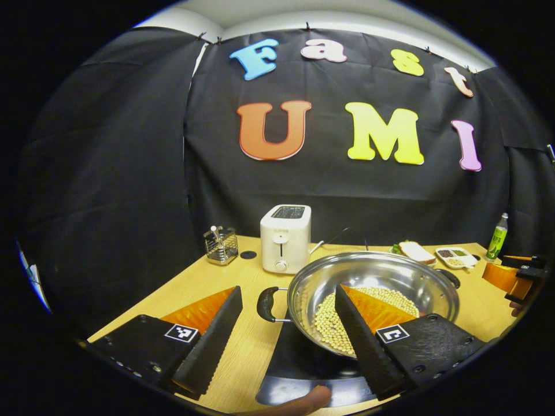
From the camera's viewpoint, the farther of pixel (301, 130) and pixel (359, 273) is pixel (301, 130).
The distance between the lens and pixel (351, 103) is 61.1 centimeters.
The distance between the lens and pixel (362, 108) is 60.5 centimeters.
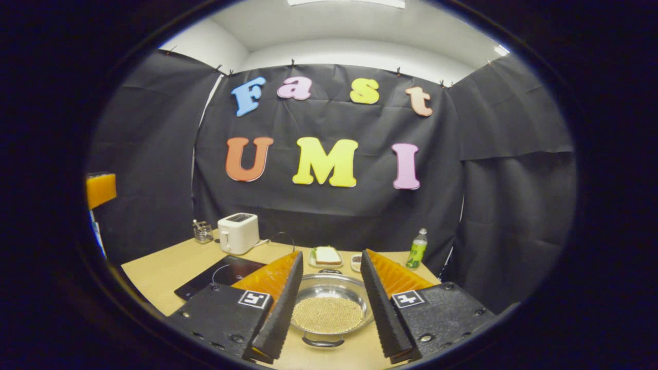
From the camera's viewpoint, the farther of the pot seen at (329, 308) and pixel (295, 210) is pixel (295, 210).
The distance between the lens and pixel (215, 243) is 63.1 centimeters.
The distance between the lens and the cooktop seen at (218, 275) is 35.7 centimeters.
